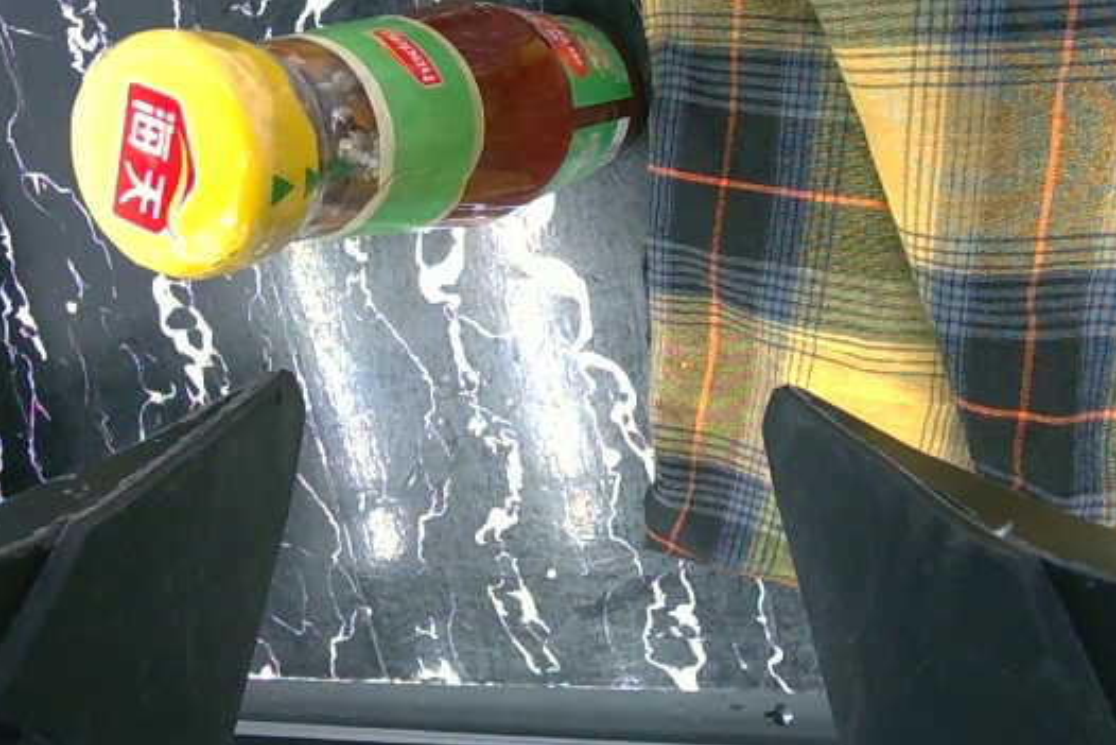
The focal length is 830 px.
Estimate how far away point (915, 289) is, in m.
0.231
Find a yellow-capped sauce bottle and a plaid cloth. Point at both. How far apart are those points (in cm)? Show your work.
Yellow-capped sauce bottle: at (225, 149), depth: about 10.4 cm
Plaid cloth: at (930, 62), depth: about 20.1 cm
Offset in the image plane: about 14.0 cm
Depth offset = 20.1 - 10.4 = 9.7 cm
Straight-line distance = sqrt(offset in the image plane^2 + depth offset^2) = sqrt(14.0^2 + 9.7^2) = 17.0 cm
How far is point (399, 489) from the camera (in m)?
0.346
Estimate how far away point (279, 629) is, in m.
0.390
